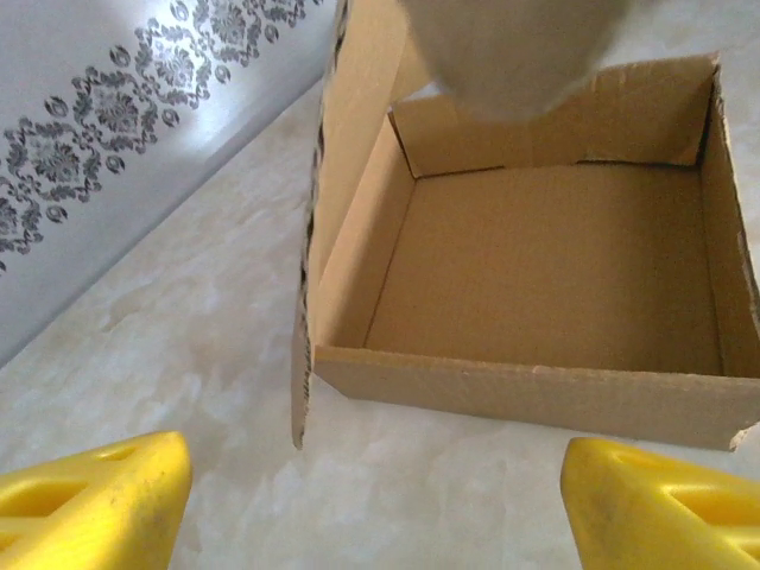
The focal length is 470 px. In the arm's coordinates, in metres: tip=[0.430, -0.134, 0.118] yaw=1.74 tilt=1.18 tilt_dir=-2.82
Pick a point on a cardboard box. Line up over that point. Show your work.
Cardboard box: pixel (548, 272)
Spot straight below the gripper: (476, 553)
Offset right in the picture ≈ 0.051 m
Offset up in the picture ≈ 0.113 m
Picture right, in the arm's axes = (cos(yaw), sin(yaw)) = (cos(1.74), sin(1.74)) = (-0.168, 0.986)
Picture up, in the arm's axes = (-sin(yaw), cos(yaw)) = (-0.986, -0.168)
Move = offset right * picture right + offset up * picture up = 0.051 * (-0.168, 0.986) + 0.113 * (-0.986, -0.168) = (-0.120, 0.031) m
Target = tip + move = (0.430, -0.134) + (-0.120, 0.031) = (0.310, -0.103) m
Distance to move = sqrt((-0.120)^2 + 0.031^2) = 0.124 m
Already lined up (within 0.02 m)? 0.124 >= 0.02, so no
